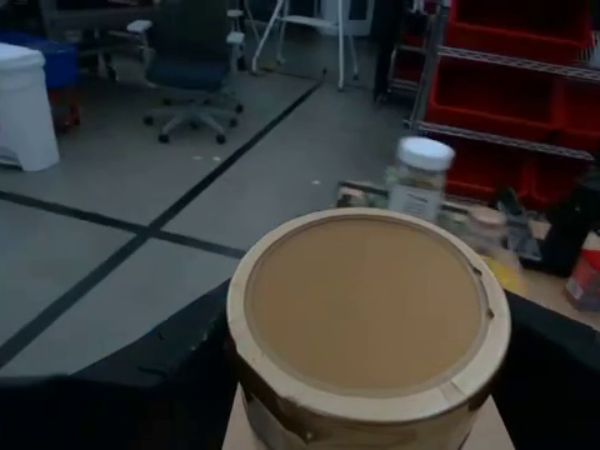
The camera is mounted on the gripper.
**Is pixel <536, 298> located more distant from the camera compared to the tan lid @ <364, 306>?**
yes

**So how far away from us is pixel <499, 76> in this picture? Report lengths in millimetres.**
approx. 1827 millimetres

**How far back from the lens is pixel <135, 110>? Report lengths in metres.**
approx. 3.386 metres

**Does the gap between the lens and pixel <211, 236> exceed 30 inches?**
yes

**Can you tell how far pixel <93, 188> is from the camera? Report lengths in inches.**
approx. 90.7 inches

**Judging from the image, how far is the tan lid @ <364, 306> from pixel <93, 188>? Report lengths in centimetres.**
approx. 250.6 centimetres

